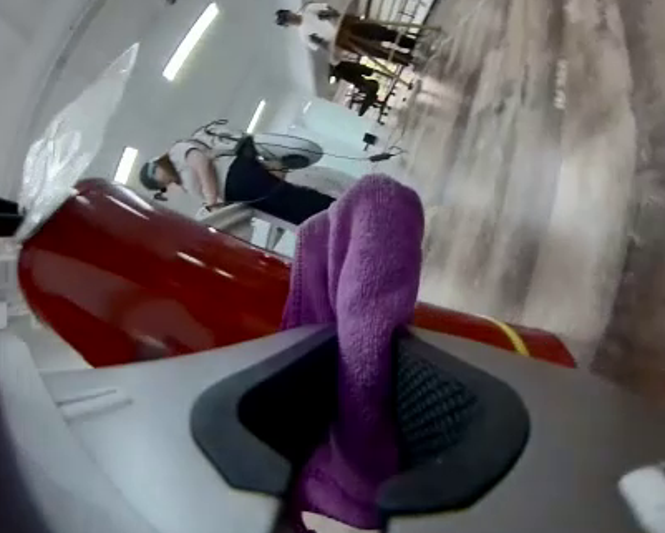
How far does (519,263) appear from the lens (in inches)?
9.31

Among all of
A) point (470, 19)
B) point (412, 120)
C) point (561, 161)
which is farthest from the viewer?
point (412, 120)

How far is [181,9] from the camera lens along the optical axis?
2249mm

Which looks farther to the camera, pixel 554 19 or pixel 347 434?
pixel 554 19

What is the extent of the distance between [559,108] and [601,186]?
138 millimetres

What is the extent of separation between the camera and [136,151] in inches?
134.88

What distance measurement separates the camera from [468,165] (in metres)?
0.41

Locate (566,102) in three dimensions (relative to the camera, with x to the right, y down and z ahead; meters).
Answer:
(0.275, -0.179, 0.176)

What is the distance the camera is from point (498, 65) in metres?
0.35

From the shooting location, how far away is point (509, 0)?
30.2 cm

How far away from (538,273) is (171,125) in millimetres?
5492

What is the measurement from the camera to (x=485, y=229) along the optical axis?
0.32 m

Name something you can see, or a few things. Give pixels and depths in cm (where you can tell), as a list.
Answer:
- fluffy purple microfibre cloth (362,268): 10.1 cm
- red metal fire extinguisher (138,274)

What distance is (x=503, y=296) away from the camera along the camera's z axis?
253 mm

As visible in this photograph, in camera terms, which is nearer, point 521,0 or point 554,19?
point 554,19

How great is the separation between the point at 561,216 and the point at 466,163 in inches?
11.42

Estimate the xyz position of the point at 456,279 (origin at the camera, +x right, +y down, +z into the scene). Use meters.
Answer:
(0.190, 0.027, 0.365)

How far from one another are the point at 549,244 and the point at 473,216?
0.567 ft
